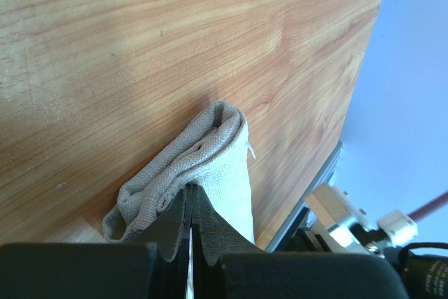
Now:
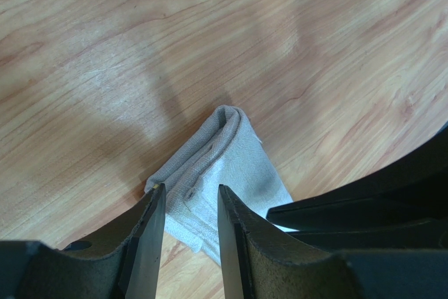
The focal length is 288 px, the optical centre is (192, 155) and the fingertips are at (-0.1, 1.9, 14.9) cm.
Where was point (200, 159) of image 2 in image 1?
[183, 159]
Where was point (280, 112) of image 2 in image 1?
[252, 115]
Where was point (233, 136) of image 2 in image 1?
[230, 141]
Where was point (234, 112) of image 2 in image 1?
[235, 112]
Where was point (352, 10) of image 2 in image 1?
[315, 26]
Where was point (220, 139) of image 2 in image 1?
[214, 142]
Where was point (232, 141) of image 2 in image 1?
[227, 147]
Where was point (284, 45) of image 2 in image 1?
[271, 40]
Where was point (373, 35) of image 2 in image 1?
[320, 56]
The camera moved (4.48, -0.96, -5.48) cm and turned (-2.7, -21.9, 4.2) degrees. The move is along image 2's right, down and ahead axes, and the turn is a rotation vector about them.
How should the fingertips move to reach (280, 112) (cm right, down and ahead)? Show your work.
Match in image 1: (252, 115)
Lens distortion: small
With the camera's turn undone = (252, 115) rotated by (2.7, 21.9, -4.2) degrees = (380, 83)
Parallax in x = 380 - 280 = 100 px
Pixels from centre = 380 - 192 = 188 px
Depth = (focal length * move right - pixels from centre * move ahead) / parallax = (288 * 4.48 - 188 * (-5.48)) / 100 = (1290.24 - (-1030.24)) / 100 = 2320.48 / 100 = 23.2 cm
Right of the camera = (x - centre x) * depth / focal length = (280 - 192) * 23.2 / 288 = 7.1 cm
Down from the camera = (y - centre y) * depth / focal length = (112 - 155) * 23.2 / 288 = -3.5 cm
From the fingertips = (right, down, depth) - fingertips = (7.1, -3.5, 23.2) - (-0.1, 1.9, 14.9) = (7.2, -5.4, 8.3) cm
Is that point where the fingertips would close? no
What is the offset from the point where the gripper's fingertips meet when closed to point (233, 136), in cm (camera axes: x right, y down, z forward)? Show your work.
Match in image 1: (230, 141)
Lens distortion: small
With the camera's turn undone = (230, 141) rotated by (2.7, 21.9, -4.2) degrees = (353, 117)
Parallax in x = 353 - 233 = 120 px
Pixels from centre = 353 - 192 = 161 px
Depth = (focal length * move right - pixels from centre * move ahead) / parallax = (288 * 4.48 - 161 * (-5.48)) / 120 = (1290.24 - (-882.28)) / 120 = 2172.52 / 120 = 18.1 cm
Right of the camera = (x - centre x) * depth / focal length = (233 - 192) * 18.1 / 288 = 2.6 cm
Down from the camera = (y - centre y) * depth / focal length = (136 - 155) * 18.1 / 288 = -1.2 cm
From the fingertips = (right, down, depth) - fingertips = (2.6, -1.2, 18.1) - (-0.1, 1.9, 14.9) = (2.7, -3.1, 3.2) cm
Is that point where the fingertips would close? no
